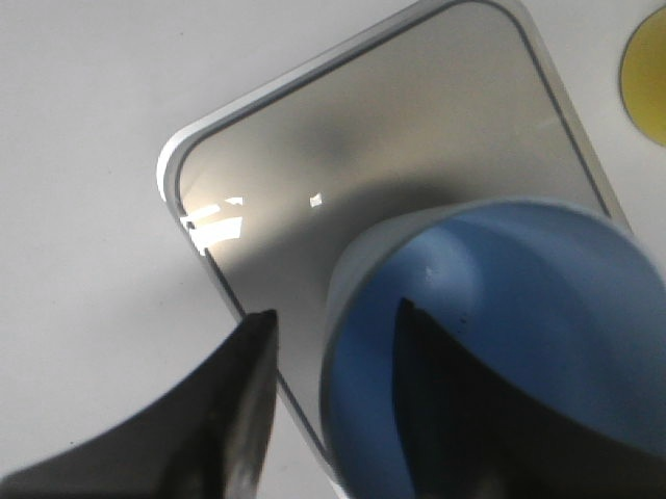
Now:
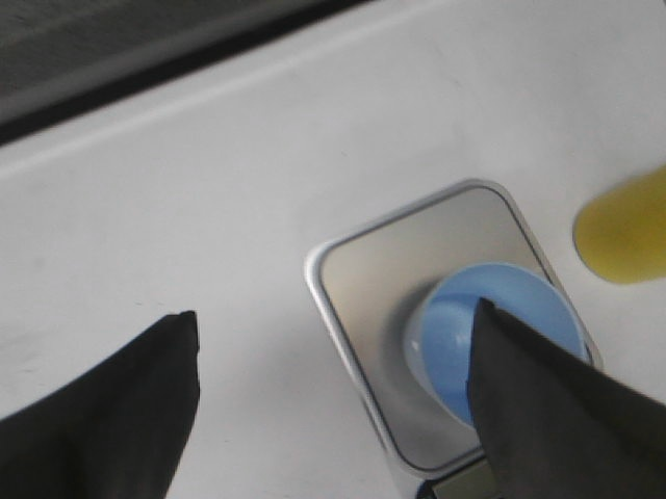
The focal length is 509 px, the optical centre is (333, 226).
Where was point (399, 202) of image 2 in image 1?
[330, 35]
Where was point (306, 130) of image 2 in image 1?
out of view
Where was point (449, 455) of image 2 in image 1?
hidden
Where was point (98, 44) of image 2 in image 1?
out of view
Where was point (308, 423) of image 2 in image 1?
hidden
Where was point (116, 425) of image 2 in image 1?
on the gripper
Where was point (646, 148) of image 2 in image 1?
out of view
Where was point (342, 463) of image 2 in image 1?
hidden
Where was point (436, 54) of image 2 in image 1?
out of view
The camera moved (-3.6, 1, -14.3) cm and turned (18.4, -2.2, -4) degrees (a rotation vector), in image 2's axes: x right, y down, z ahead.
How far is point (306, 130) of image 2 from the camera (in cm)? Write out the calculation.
In image 1: out of view, so can't triangulate
Estimated depth ≈ 36.8 cm
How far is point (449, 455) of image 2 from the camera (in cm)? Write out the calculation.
In image 1: hidden, so can't triangulate
Estimated depth ≈ 29.2 cm
